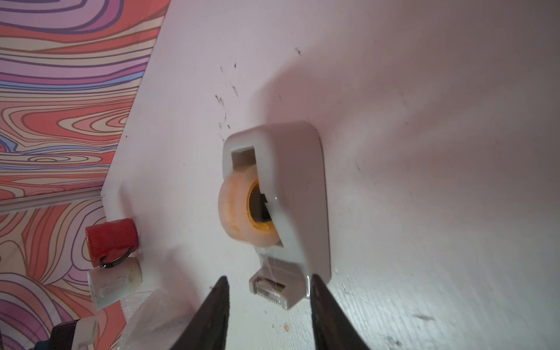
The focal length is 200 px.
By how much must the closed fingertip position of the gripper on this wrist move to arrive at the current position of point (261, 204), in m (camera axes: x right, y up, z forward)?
(-0.007, 0.033, 0.026)

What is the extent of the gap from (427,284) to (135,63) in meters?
0.48

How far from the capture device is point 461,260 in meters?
0.10

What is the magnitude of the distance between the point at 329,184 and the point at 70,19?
0.39 m

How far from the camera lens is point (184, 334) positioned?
0.206 feet

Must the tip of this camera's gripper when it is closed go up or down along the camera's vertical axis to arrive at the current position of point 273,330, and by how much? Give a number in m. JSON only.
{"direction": "down", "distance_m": 0.102}

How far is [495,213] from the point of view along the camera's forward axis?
0.304 ft

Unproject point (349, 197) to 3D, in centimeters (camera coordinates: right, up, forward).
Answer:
(5.3, -1.4, 13.5)

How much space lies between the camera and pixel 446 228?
10.5 centimetres

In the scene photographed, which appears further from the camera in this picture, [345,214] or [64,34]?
[64,34]

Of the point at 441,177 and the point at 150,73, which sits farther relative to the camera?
the point at 150,73

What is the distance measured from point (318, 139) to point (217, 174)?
0.14 metres

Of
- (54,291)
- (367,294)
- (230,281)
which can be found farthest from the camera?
(54,291)

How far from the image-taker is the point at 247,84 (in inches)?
7.32

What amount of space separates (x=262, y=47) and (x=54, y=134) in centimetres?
56.0

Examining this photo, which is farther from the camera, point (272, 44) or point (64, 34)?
point (64, 34)

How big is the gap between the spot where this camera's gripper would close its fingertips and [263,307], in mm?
144

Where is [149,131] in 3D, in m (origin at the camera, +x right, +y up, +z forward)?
(-0.225, 0.075, 0.360)

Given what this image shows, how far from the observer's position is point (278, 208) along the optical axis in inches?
4.58

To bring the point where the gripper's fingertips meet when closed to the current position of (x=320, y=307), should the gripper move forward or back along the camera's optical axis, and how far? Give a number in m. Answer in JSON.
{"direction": "back", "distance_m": 0.021}

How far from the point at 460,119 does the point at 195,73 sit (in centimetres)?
25.3

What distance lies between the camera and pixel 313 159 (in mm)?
130

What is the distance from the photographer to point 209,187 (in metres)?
0.25

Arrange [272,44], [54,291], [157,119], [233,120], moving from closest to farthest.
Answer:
1. [272,44]
2. [233,120]
3. [157,119]
4. [54,291]

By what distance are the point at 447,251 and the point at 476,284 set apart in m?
0.02

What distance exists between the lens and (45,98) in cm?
35.7

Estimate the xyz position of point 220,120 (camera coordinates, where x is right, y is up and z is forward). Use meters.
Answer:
(-0.058, 0.057, 0.220)
